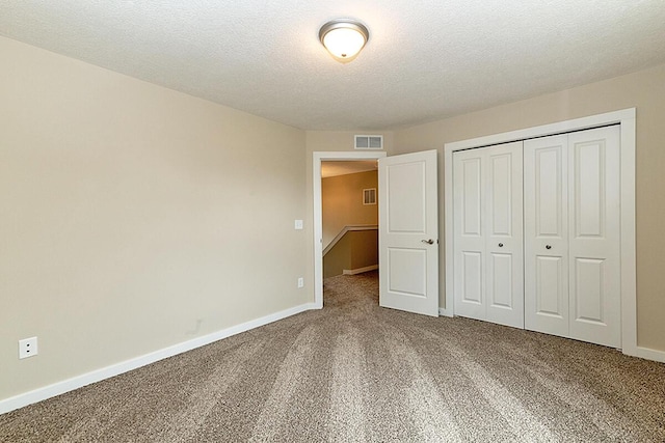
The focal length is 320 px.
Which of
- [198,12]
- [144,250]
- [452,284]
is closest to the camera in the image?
[198,12]

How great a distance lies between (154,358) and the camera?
259 centimetres

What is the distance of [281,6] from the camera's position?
5.56 feet

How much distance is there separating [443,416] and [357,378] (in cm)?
62

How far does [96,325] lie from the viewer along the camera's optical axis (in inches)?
90.0

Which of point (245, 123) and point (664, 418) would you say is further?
point (245, 123)

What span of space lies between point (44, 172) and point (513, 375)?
3.43 m

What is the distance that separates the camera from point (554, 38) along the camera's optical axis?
2014 mm

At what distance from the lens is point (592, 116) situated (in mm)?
2732

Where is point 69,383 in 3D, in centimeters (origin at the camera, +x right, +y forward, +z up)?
(-175, 214, -108)

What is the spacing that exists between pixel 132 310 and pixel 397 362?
208 cm

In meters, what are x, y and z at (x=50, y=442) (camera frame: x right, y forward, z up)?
(-1.43, 1.62, -1.12)

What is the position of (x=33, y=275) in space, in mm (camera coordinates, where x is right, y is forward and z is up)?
(-1878, 2021, -340)

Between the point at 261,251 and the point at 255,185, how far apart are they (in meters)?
0.73

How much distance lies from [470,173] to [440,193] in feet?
1.29

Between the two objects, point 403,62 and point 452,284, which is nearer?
point 403,62

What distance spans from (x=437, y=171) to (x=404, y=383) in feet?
7.96

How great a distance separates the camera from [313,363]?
248 cm

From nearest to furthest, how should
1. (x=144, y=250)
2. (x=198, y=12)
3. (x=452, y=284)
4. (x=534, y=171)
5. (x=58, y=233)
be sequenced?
(x=198, y=12), (x=58, y=233), (x=144, y=250), (x=534, y=171), (x=452, y=284)

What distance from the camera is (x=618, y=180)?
2.65m

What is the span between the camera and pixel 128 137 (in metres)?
2.46

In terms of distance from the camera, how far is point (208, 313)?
300 centimetres

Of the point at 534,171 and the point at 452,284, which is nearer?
the point at 534,171
